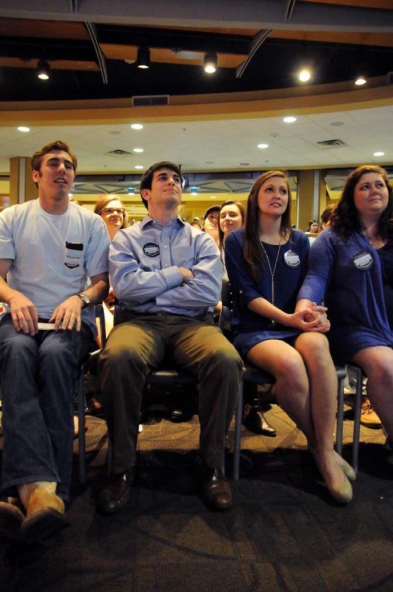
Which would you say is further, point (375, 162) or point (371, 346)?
point (375, 162)

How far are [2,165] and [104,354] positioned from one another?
10026mm

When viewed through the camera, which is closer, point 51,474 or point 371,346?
point 51,474

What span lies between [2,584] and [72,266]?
1.23 meters

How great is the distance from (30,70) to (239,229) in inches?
246

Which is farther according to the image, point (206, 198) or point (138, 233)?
point (206, 198)

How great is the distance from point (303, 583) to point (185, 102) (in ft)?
21.1

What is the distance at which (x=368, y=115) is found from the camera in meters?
6.35

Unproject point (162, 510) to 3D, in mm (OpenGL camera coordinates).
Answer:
(-131, -834, -1658)

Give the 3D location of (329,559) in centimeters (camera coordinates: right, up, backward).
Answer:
(43, -86, -139)

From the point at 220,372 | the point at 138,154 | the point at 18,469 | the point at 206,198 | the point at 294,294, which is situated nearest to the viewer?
the point at 18,469

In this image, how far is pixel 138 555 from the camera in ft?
4.56

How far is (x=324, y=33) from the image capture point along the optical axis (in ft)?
16.7

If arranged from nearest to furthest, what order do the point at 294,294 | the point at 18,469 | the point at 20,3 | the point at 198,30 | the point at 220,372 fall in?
1. the point at 18,469
2. the point at 220,372
3. the point at 294,294
4. the point at 20,3
5. the point at 198,30

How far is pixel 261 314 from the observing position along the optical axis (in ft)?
6.72

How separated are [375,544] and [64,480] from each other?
43.6 inches

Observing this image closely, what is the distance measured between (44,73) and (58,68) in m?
0.94

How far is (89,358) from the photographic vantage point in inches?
74.4

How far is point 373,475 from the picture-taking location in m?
1.96

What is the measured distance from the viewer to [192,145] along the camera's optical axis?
8219 millimetres

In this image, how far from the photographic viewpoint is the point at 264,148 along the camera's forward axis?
8.34 metres

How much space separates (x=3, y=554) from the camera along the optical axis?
1.37m

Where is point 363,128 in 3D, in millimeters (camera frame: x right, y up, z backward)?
(2746, 2742, -6980)
